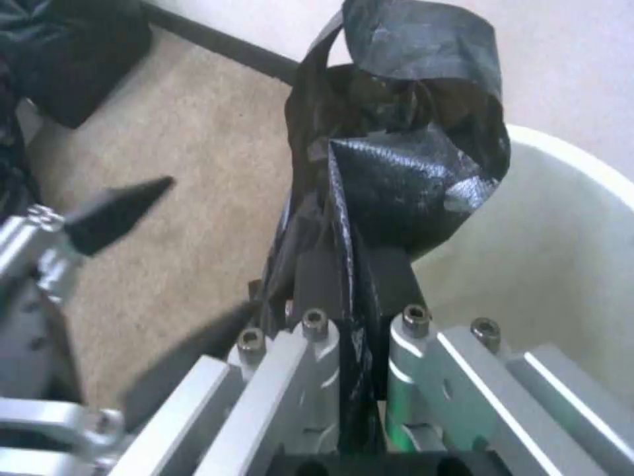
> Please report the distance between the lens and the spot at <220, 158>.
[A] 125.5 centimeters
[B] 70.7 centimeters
[B] 70.7 centimeters
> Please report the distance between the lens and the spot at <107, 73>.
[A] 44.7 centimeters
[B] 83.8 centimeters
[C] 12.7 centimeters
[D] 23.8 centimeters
[B] 83.8 centimeters
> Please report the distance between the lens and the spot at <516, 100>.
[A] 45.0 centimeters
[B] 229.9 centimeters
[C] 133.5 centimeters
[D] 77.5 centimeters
[A] 45.0 centimeters
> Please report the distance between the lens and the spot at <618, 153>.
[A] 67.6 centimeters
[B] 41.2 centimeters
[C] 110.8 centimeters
[B] 41.2 centimeters
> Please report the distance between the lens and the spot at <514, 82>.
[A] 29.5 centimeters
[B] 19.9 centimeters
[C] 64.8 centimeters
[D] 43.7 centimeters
[D] 43.7 centimeters
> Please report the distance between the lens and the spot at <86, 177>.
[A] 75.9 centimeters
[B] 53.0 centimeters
[A] 75.9 centimeters
